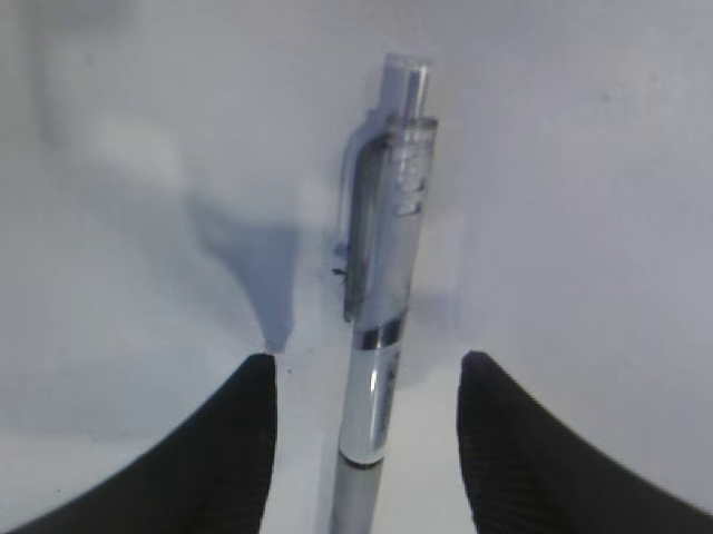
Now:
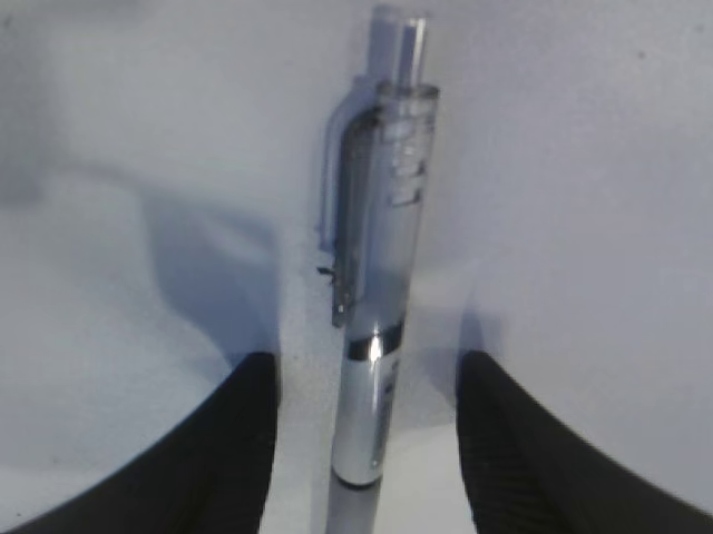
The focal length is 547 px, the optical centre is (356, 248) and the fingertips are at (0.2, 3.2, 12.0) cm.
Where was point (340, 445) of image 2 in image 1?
[346, 427]
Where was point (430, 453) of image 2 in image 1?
[431, 449]
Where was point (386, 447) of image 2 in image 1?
[388, 429]
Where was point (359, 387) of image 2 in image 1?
[365, 375]
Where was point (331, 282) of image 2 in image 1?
[343, 281]
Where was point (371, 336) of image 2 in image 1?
[376, 329]
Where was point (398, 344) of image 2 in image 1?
[399, 336]
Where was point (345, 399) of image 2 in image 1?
[352, 386]
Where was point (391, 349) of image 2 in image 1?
[393, 341]
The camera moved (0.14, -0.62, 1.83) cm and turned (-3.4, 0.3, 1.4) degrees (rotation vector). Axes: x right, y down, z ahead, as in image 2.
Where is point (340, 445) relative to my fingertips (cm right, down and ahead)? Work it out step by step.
In image 1: (346, 427)
Lens distortion: small
Corrected for the turn = (346, 427) rotated by (3.4, -0.3, -1.4) degrees = (347, 392)
Shift in y = 392 - 445 = -53 px
Pixels from centre = 392 - 248 = 144 px
Depth = (focal length × move down - pixels from centre × move ahead) / shift = (547 × (-0.62) - 144 × 1.83) / (-53) = (-339.14 - 263.52) / (-53) = -602.66 / (-53) = 11.4 cm
Right of the camera = (x - centre x) × depth / focal length = (340 - 356) × 11.4 / 547 = -0.3 cm
Down from the camera = (y - centre y) × depth / focal length = (445 - 248) × 11.4 / 547 = 4.1 cm
From the fingertips = (right, down, depth) - fingertips = (-0.3, 4.1, 11.4) - (0.2, 3.2, 12.0) = (-0.5, 0.9, -0.6) cm
Between the fingers? yes
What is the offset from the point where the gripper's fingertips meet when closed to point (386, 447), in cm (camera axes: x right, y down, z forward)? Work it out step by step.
In image 1: (388, 429)
Lens distortion: small
Corrected for the turn = (388, 429) rotated by (3.4, -0.3, -1.4) degrees = (389, 393)
Shift in y = 393 - 447 = -54 px
Pixels from centre = 393 - 248 = 145 px
Depth = (focal length × move down - pixels from centre × move ahead) / shift = (547 × (-0.62) - 145 × 1.83) / (-54) = (-339.14 - 265.35) / (-54) = -604.49 / (-54) = 11.2 cm
Right of the camera = (x - centre x) × depth / focal length = (386 - 356) × 11.2 / 547 = 0.6 cm
Down from the camera = (y - centre y) × depth / focal length = (447 - 248) × 11.2 / 547 = 4.1 cm
From the fingertips = (right, down, depth) - fingertips = (0.6, 4.1, 11.2) - (0.2, 3.2, 12.0) = (0.4, 0.9, -0.8) cm
Between the fingers? yes
